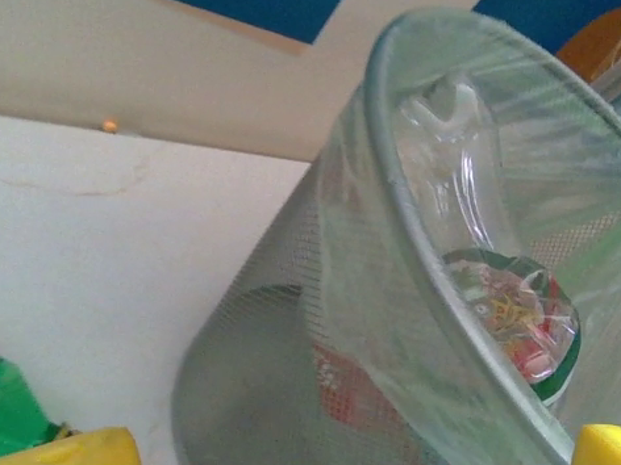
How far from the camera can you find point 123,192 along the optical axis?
43.7 centimetres

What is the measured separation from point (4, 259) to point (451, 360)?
0.332m

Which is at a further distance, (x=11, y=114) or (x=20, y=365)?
(x=11, y=114)

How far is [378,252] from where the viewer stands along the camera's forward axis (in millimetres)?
153

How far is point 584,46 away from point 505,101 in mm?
345

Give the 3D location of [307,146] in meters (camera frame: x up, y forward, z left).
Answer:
(0.096, 0.586, 0.003)

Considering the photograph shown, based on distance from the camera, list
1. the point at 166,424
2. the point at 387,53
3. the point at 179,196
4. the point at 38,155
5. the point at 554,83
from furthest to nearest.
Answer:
the point at 179,196, the point at 38,155, the point at 166,424, the point at 554,83, the point at 387,53

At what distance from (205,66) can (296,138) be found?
14.3 centimetres

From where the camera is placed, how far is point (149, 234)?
427mm

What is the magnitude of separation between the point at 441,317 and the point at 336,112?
0.444m

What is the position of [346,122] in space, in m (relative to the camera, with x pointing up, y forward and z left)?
(0.041, 0.195, -0.014)

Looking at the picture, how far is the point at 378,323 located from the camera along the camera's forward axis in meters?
0.155

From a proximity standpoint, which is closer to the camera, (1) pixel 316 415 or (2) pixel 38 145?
(1) pixel 316 415

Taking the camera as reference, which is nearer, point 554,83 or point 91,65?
point 554,83

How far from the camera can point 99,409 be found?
0.336 metres

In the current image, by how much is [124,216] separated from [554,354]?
35.5cm

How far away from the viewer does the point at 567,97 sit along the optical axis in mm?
302

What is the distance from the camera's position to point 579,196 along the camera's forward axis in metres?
0.319

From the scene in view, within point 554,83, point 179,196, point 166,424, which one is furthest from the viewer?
point 179,196

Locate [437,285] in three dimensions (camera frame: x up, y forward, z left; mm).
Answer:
(-14, 135, -34)

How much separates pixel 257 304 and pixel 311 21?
0.935 ft

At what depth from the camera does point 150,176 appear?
0.459 m

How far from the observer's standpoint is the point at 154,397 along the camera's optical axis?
14.08 inches
